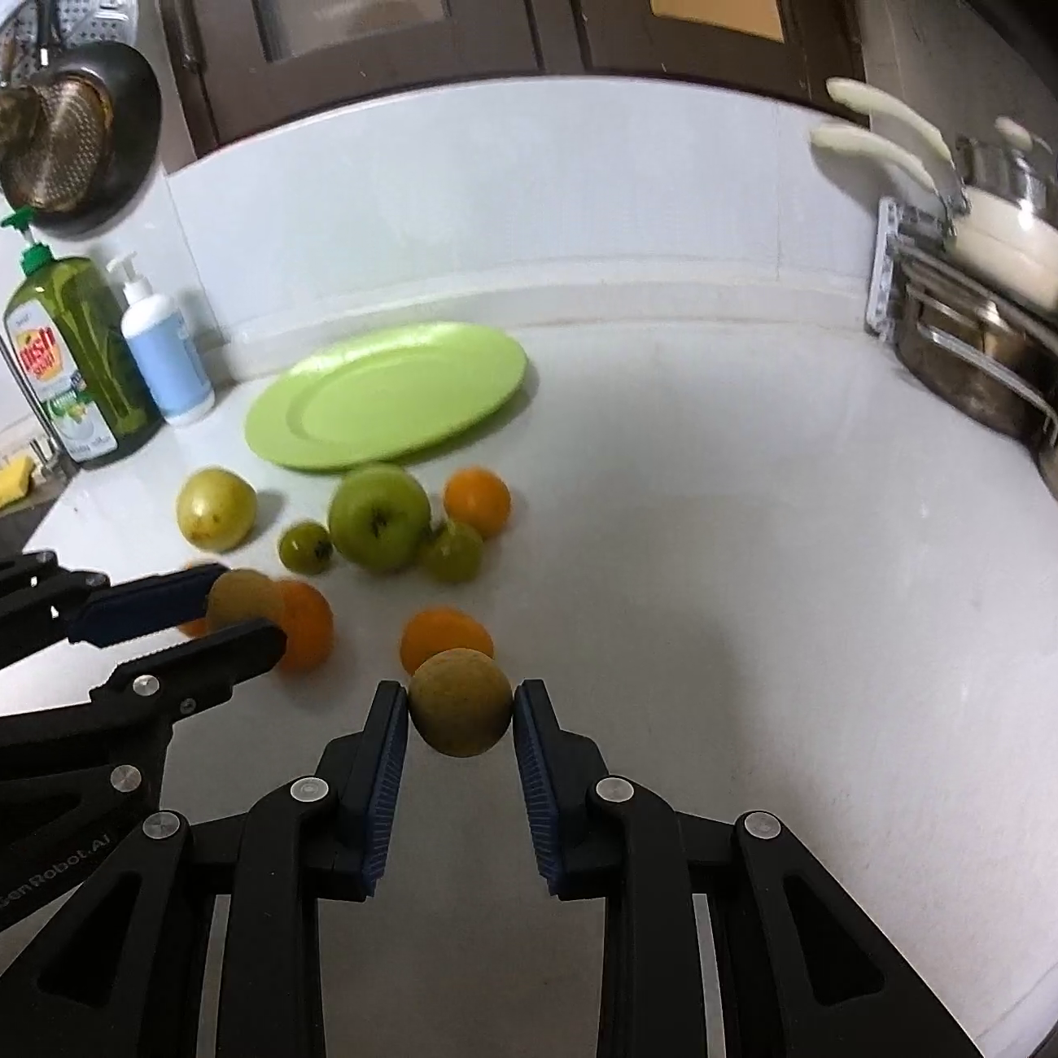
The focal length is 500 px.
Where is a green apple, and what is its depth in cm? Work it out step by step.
Location: (378, 519)
Endpoints: (356, 562), (402, 470)
Span in the image = √((402 − 356)² + (562 − 470)²) = 103 px
Physical span ≈ 4.7 cm
Distance = focal length × physical span ÷ span in the image = 500 × 4.7 ÷ 103 = 22.8 cm
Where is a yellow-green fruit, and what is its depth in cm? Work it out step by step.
Location: (459, 696)
Endpoints: (426, 661), (494, 743)
Span in the image = √((494 − 426)² + (743 − 661)²) = 107 px
Physical span ≈ 2.6 cm
Distance = focal length × physical span ÷ span in the image = 500 × 2.6 ÷ 107 = 12.1 cm
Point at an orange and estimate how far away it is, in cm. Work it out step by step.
Location: (436, 630)
Endpoints: (400, 645), (484, 628)
Span in the image = √((484 − 400)² + (645 − 628)²) = 86 px
Physical span ≈ 3.3 cm
Distance = focal length × physical span ÷ span in the image = 500 × 3.3 ÷ 86 = 19.2 cm
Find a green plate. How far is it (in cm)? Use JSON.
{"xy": [382, 395], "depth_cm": 37.3}
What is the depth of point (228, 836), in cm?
6.7
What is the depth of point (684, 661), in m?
0.18
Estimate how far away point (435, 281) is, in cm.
42.0
